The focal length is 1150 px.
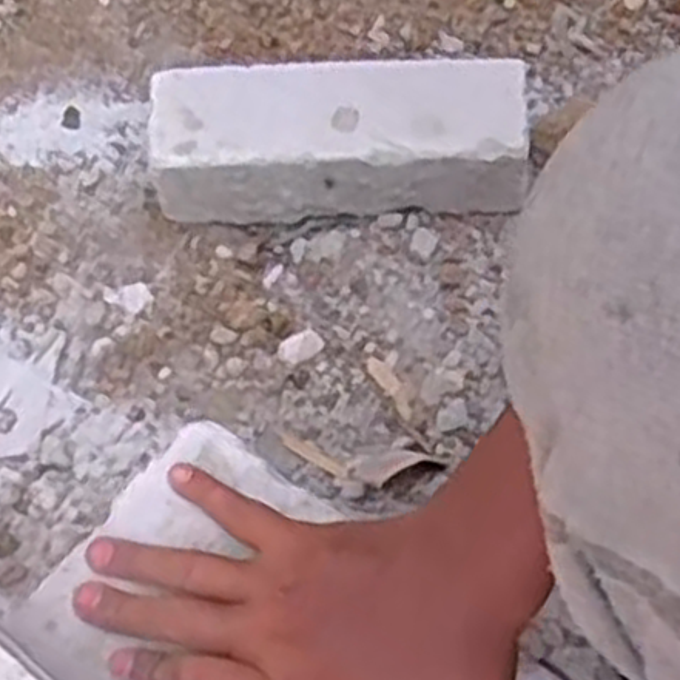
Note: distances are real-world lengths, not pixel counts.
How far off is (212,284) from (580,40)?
30.6 cm

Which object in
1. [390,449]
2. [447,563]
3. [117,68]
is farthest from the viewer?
[117,68]

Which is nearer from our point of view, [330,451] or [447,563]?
[447,563]

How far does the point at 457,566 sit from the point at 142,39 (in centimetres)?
52.0

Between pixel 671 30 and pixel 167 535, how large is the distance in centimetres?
52.3

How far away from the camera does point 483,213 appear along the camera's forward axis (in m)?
0.731

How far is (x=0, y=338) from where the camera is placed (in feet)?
2.307

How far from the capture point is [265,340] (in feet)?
2.301

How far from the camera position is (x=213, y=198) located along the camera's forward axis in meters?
0.708

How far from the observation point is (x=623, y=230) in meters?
0.213

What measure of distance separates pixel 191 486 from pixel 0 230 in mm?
321

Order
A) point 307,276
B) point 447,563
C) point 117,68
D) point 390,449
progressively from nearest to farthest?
point 447,563 < point 390,449 < point 307,276 < point 117,68

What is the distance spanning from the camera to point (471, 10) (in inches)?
32.45

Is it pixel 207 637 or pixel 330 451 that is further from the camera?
pixel 330 451

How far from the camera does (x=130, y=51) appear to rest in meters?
0.815

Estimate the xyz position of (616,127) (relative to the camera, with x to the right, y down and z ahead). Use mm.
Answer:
(56, -43, 233)

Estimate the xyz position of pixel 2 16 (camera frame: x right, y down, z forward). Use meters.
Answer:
(-0.241, -0.231, 0.826)

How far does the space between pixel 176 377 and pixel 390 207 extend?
17.2 centimetres

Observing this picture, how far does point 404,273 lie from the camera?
71.9 centimetres

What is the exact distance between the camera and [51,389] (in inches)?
27.01

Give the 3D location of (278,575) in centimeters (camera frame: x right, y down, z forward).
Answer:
(-2.4, 9.4, 45.7)

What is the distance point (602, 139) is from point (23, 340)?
0.530m
